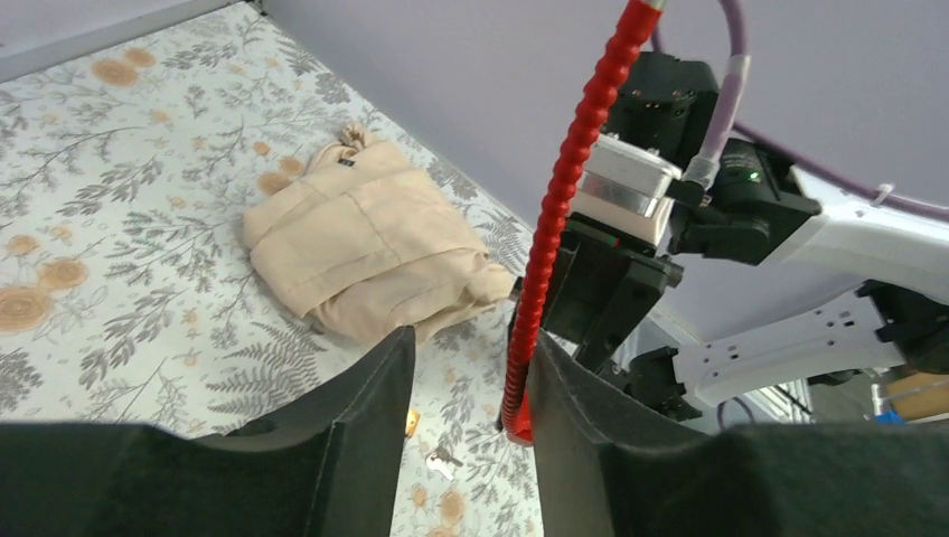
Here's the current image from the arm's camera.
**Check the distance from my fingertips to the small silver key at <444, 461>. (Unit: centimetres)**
around 40cm

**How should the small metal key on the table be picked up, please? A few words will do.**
Grip its edges gently.

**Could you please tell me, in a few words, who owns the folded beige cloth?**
Sorry, the photo can't show that.

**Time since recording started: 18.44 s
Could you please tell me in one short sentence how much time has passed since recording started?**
18.44 seconds have passed since recording started.

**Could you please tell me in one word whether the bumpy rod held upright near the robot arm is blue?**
Red.

